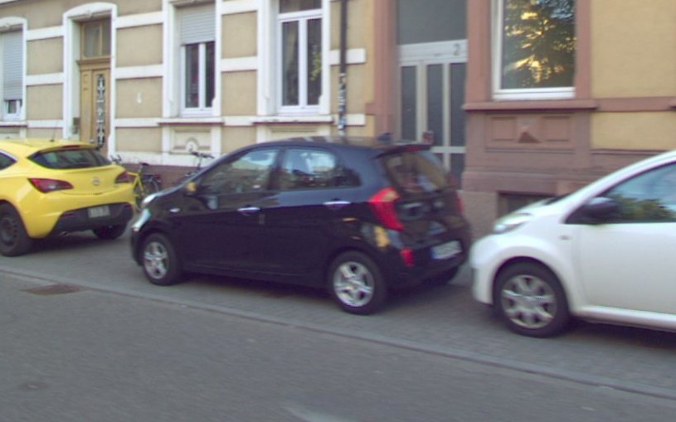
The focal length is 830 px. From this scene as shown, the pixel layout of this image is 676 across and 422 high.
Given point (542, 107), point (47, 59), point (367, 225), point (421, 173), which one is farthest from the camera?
point (47, 59)

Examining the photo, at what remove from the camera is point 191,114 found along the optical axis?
1480 cm

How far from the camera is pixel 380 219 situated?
7.01 m

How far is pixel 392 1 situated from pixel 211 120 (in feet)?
12.7

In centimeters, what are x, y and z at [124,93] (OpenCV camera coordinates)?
(-410, -219, 1553)

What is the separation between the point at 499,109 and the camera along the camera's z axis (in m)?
10.9

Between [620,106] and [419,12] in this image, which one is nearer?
[620,106]

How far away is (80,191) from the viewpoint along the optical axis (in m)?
10.3

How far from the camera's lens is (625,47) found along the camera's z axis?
999cm

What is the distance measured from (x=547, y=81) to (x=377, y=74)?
2753 mm

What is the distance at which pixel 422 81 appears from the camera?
1190 centimetres

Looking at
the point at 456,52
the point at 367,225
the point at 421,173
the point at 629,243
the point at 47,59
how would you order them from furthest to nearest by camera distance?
the point at 47,59
the point at 456,52
the point at 421,173
the point at 367,225
the point at 629,243

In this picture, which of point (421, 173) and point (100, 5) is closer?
point (421, 173)

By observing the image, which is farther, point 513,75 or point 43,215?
point 513,75

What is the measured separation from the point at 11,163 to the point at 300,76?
4.83m

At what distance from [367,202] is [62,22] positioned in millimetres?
11951

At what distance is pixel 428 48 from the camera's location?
464 inches

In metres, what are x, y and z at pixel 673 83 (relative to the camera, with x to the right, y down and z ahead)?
(3.85, -1.45, 9.71)

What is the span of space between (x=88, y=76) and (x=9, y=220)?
6.99m

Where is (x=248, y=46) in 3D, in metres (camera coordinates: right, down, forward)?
(-1.50, -2.68, 13.54)

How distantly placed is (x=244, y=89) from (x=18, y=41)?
288 inches

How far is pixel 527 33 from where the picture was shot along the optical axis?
12.2 m

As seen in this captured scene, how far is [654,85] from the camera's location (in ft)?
32.3
